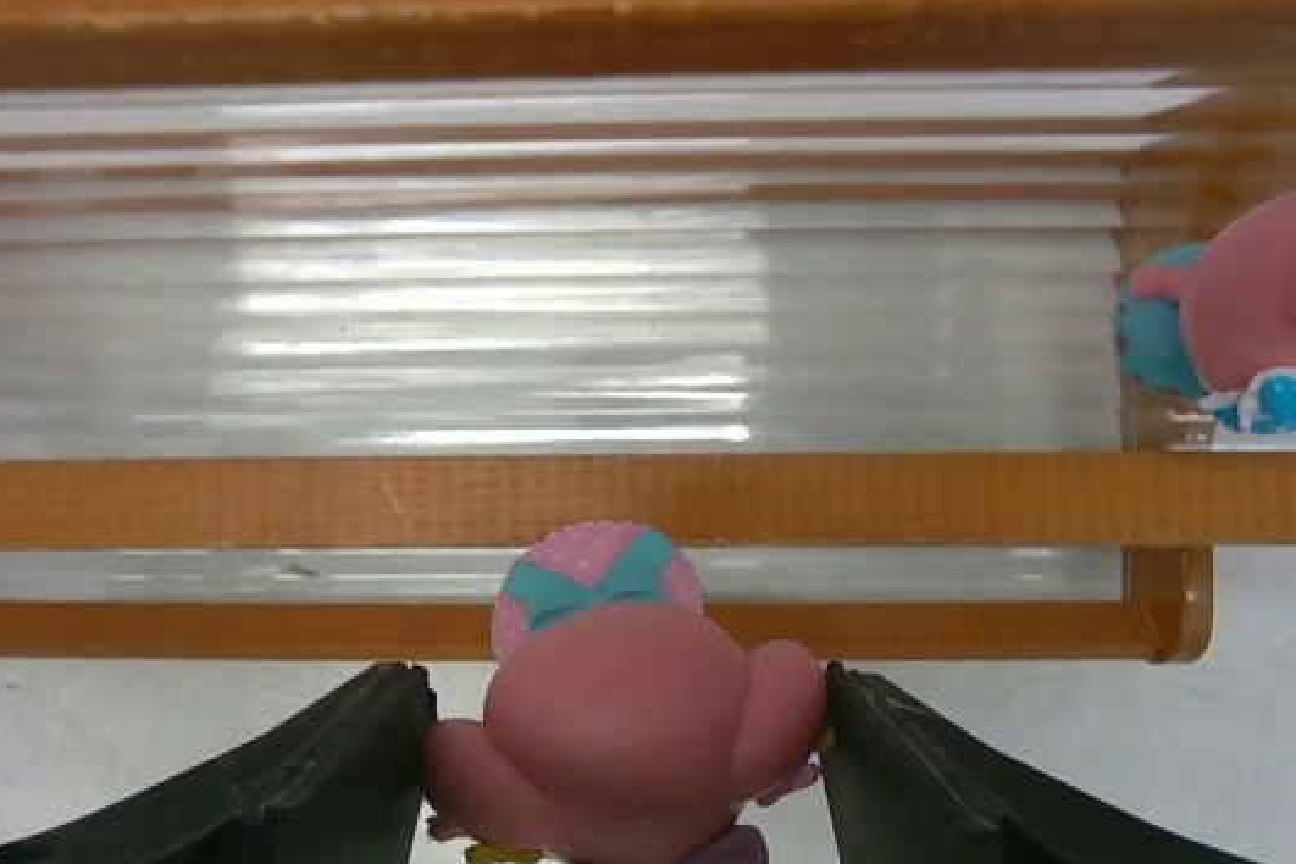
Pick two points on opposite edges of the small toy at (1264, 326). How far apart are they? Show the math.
Actual span ≈ 4.0 cm
Endpoints: (1264, 206), (1264, 433)
Span in the image = 433 - 206 = 227 px
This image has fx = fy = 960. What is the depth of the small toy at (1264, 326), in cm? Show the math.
Distance = focal length · actual span / span in the image = 960 · 4.0 / 227 = 16.9 cm
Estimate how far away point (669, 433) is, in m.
0.356
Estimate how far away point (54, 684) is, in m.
0.364
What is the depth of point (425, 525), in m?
0.201
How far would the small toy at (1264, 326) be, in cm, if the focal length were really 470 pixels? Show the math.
Distance = focal length · actual span / span in the image = 470 · 4.0 / 227 = 8.3 cm
